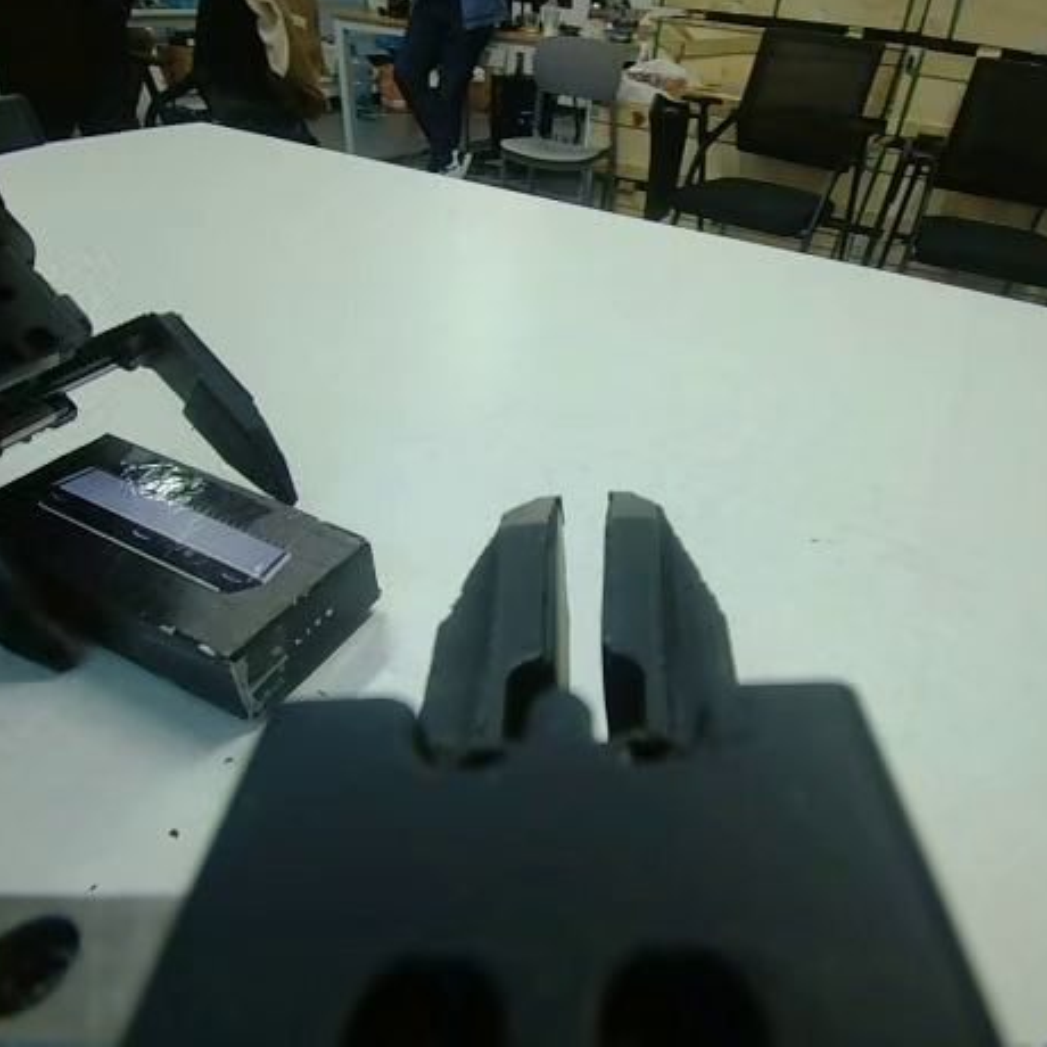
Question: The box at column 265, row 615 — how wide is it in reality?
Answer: 0.06 metres

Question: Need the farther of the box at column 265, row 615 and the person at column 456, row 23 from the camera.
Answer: the person

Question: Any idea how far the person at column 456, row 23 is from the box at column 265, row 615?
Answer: 3.83 metres

